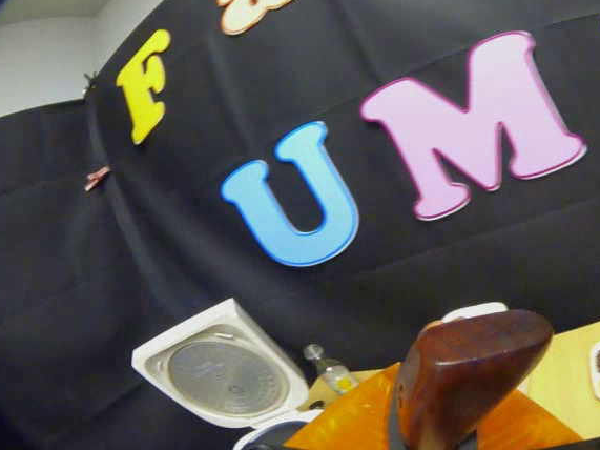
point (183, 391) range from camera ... 48.7 centimetres.
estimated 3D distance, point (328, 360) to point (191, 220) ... 52.9 centimetres.
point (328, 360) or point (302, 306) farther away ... Point (302, 306).
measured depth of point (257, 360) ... 45.2 centimetres.
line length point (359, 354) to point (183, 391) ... 47.1 centimetres.
